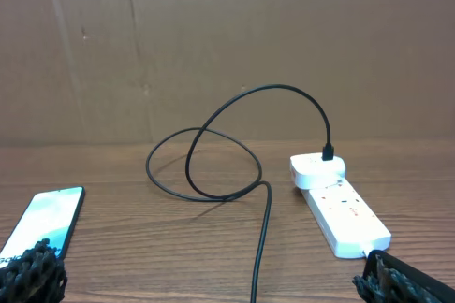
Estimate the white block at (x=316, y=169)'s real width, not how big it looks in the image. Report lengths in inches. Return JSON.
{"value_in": 1.9}
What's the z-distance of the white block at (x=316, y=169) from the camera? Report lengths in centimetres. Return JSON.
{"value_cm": 40.4}
